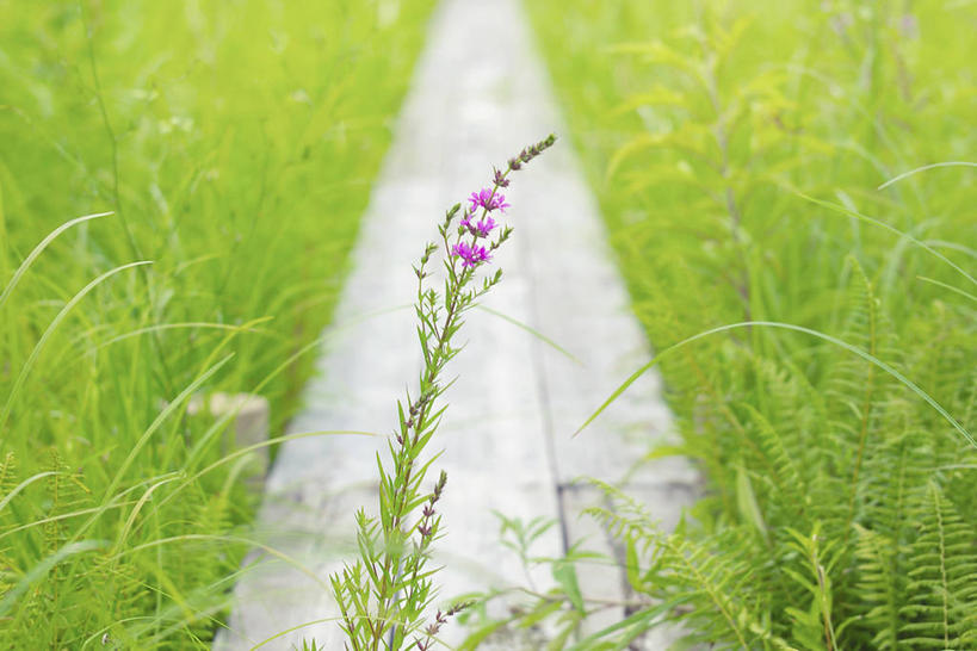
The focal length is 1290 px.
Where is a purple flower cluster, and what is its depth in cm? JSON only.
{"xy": [487, 208], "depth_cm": 97.6}
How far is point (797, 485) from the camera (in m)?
1.276
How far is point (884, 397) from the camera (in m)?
1.336
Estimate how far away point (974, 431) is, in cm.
126.5
